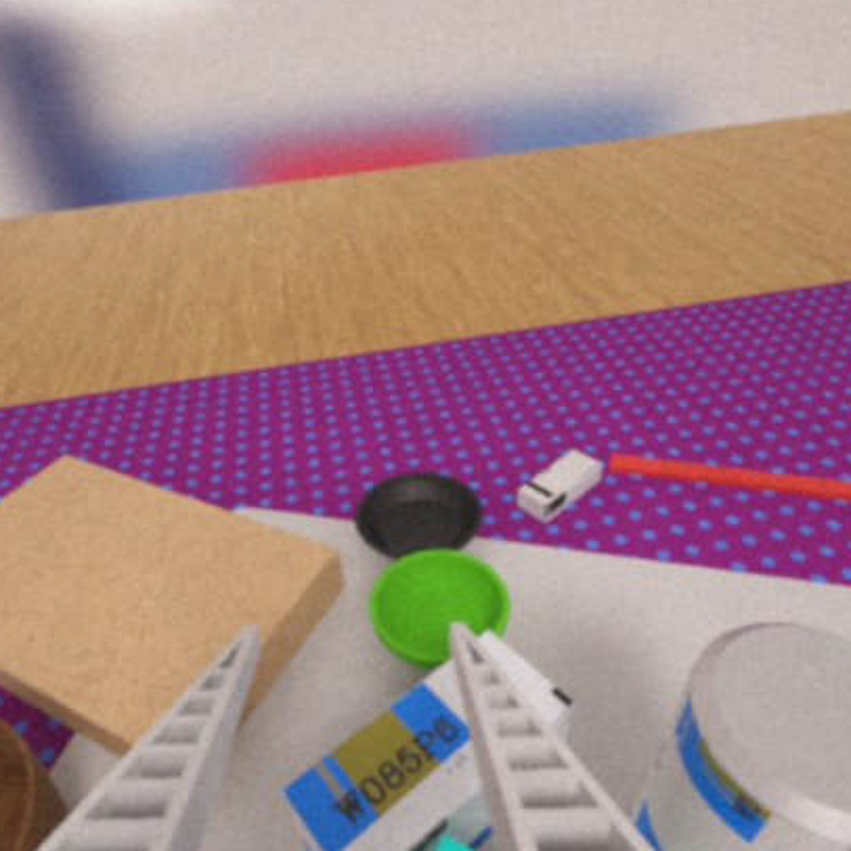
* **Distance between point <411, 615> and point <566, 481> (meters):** 0.132
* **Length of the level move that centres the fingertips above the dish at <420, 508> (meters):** 0.163
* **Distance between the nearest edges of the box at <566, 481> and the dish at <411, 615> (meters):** 0.067
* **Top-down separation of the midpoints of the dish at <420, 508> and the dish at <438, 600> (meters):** 0.074
